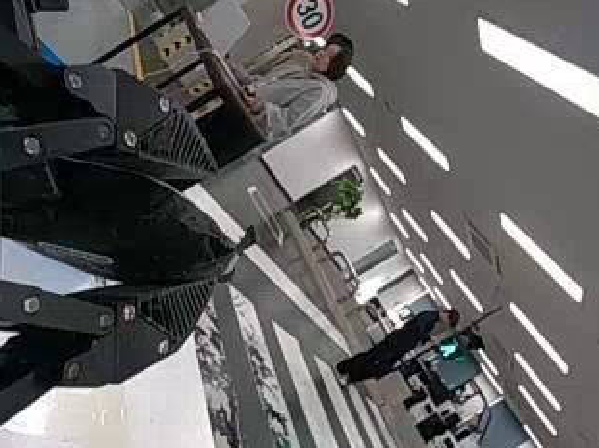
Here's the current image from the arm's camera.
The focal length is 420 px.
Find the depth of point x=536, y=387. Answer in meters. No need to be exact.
about 7.11 meters
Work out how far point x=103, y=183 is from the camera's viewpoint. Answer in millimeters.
about 179 millimeters
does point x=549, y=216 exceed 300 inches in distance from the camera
no
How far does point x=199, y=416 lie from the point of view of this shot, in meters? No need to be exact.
about 0.59 meters
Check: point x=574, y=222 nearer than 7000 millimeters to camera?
yes
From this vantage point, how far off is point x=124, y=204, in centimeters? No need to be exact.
about 19 centimeters
